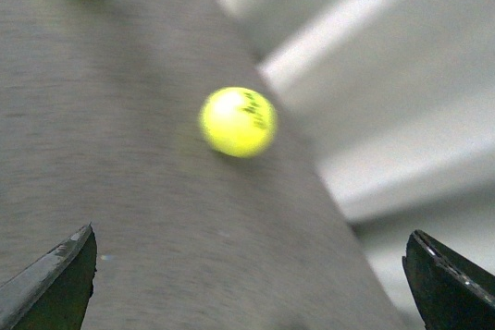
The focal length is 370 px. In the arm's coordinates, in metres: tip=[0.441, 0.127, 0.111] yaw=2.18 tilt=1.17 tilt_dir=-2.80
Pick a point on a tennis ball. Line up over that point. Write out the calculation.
Tennis ball: at (238, 118)
Spot straight below the gripper: (59, 326)
Offset right in the image ≈ 0.101 m
Offset up in the image ≈ 0.177 m
Image right, in the arm's axes = (cos(yaw), sin(yaw)) = (cos(2.18), sin(2.18)) = (-0.572, 0.820)
Image up, in the arm's axes = (-sin(yaw), cos(yaw)) = (-0.820, -0.572)
Move = offset right × image right + offset up × image up = 0.101 × (-0.572, 0.820) + 0.177 × (-0.820, -0.572) = (-0.203, -0.018) m
Target = tip + move = (0.441, 0.127) + (-0.203, -0.018) = (0.238, 0.109) m
Length of the move = √((-0.203)² + (-0.018)²) = 0.204 m
Lined up before moving (within 0.02 m)? 0.204 ≥ 0.02, so no
